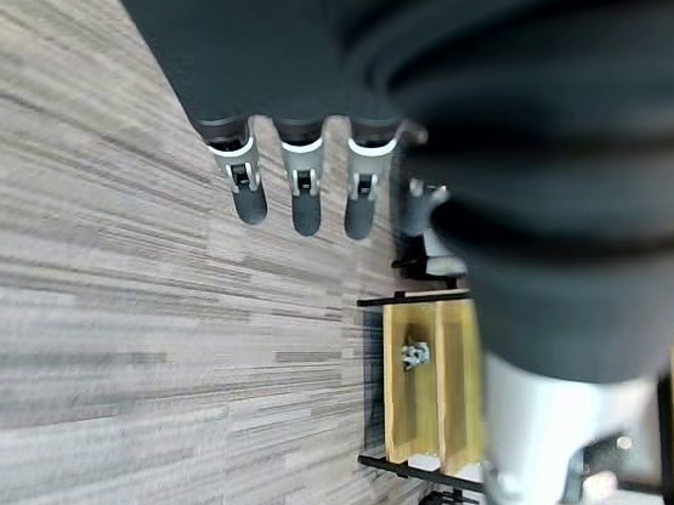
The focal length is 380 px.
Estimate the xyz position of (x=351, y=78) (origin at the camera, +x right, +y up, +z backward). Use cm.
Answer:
(0.3, 3.4, -7.7)

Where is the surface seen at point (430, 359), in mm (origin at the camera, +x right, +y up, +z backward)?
(339, -392, -1322)

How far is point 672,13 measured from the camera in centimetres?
4.1

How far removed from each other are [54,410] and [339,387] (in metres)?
0.74

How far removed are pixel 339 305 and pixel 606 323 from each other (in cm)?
113.5

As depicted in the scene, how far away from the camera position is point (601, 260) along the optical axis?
2.30 inches

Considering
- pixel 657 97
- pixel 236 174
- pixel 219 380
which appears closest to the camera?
pixel 657 97

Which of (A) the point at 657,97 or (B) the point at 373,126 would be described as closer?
(A) the point at 657,97

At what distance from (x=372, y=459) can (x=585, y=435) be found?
4.183ft

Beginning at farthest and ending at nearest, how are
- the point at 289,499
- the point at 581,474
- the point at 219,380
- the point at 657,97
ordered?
the point at 289,499 > the point at 219,380 > the point at 581,474 > the point at 657,97

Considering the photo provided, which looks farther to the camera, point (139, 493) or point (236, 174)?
point (139, 493)

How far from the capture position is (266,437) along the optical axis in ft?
2.97

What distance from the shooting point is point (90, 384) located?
634mm

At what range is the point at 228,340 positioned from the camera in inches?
33.64

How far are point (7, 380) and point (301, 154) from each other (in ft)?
2.15

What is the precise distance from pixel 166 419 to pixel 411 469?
0.76 metres

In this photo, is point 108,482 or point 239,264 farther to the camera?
point 239,264

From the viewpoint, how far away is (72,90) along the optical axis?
26.25 inches

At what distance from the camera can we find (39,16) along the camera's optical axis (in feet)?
2.10

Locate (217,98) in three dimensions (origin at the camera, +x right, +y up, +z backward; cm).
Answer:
(-2.6, 3.4, -9.0)

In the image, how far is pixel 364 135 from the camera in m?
0.12

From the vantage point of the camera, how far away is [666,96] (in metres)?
0.05

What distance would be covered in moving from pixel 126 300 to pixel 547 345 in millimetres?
755
